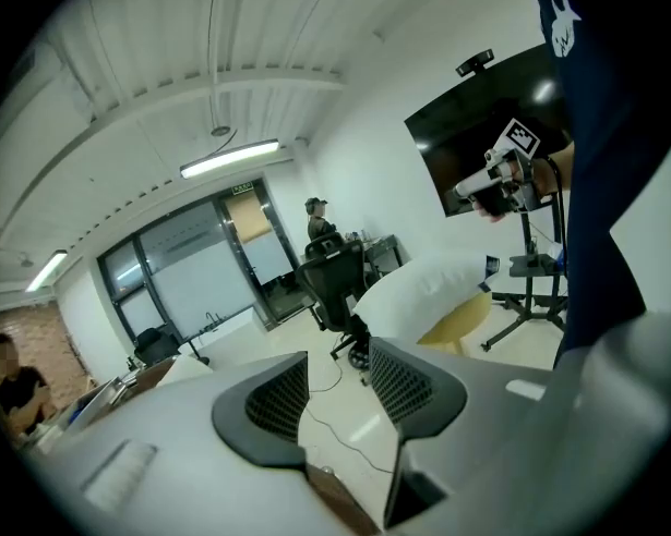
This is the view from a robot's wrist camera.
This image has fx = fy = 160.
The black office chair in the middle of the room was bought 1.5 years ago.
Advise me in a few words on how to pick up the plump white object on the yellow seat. Pinch a soft edge and lift gently.
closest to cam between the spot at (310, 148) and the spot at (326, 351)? The spot at (326, 351).
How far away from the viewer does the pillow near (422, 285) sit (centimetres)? 53 centimetres.
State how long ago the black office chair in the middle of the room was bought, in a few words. 1.5 years ago
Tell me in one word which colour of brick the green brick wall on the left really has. Brown
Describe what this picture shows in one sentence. A wide-angle view from a gripper shows a white-walled office with people, black office chairs, a large screen on a stand, and a plump white pillow-like object resting on a yellow seat.
